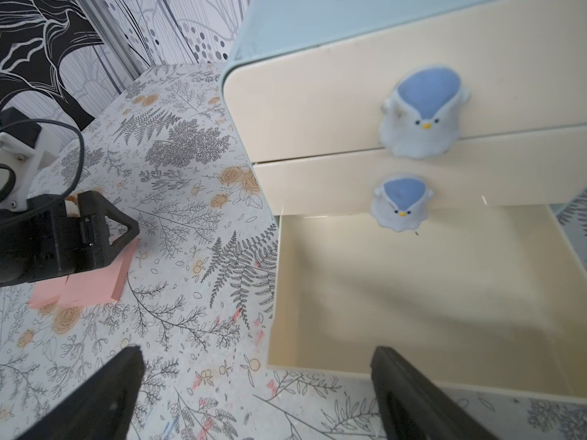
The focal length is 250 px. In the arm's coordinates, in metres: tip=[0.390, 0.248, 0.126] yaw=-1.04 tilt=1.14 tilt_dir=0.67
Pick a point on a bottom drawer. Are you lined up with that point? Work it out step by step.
Bottom drawer: at (422, 289)
Where the gripper would land, going straight down: (301, 391)
Error right in the picture: about 0.098 m
Error up in the picture: about 0.058 m
Picture right, in the arm's axes = (cos(yaw), sin(yaw)) = (cos(-1.04), sin(-1.04)) = (0.506, -0.862)
Picture up, in the arm's axes = (-sin(yaw), cos(yaw)) = (0.862, 0.506)
Move = error right * picture right + error up * picture up = 0.098 * (0.506, -0.862) + 0.058 * (0.862, 0.506) = (0.100, -0.055) m
New position = tip + move = (0.390, 0.248) + (0.100, -0.055) = (0.490, 0.193) m
Distance to move = sqrt(0.100^2 + (-0.055)^2) = 0.114 m
Lined up (within 0.02 m)? 0.114 >= 0.02, so no
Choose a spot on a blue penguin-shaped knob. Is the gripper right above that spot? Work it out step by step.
Blue penguin-shaped knob: at (420, 110)
Where the gripper would land, going straight down: (301, 391)
Error right in the picture: about 0.072 m
Error up in the picture: about 0.066 m
Picture right, in the arm's axes = (cos(yaw), sin(yaw)) = (cos(-1.04), sin(-1.04)) = (0.506, -0.862)
Picture up, in the arm's axes = (-sin(yaw), cos(yaw)) = (0.862, 0.506)
Move = error right * picture right + error up * picture up = 0.072 * (0.506, -0.862) + 0.066 * (0.862, 0.506) = (0.093, -0.029) m
New position = tip + move = (0.390, 0.248) + (0.093, -0.029) = (0.483, 0.219) m
Distance to move = sqrt(0.093^2 + (-0.029)^2) = 0.097 m
Lined up (within 0.02 m)? 0.097 >= 0.02, so no
